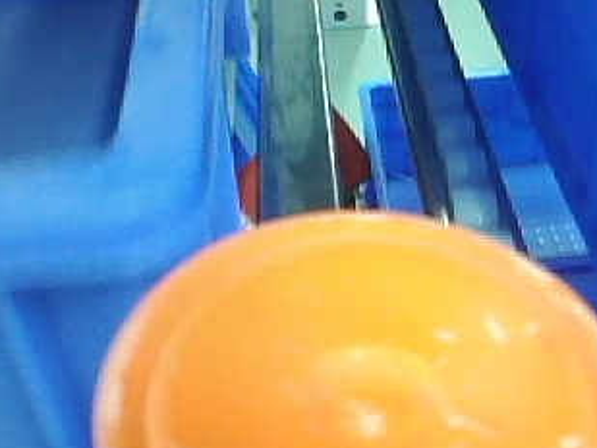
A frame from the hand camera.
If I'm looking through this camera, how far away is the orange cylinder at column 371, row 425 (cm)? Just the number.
7.6

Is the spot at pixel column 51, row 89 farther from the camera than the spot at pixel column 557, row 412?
yes

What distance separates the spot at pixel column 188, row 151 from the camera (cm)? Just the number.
18.6

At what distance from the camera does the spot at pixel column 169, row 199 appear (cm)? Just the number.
17.9

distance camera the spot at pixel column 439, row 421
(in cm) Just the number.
7.7

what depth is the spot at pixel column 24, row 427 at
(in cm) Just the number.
21.9

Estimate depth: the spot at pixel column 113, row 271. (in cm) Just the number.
18.2

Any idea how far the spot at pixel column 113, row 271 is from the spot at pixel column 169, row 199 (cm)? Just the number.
1.8

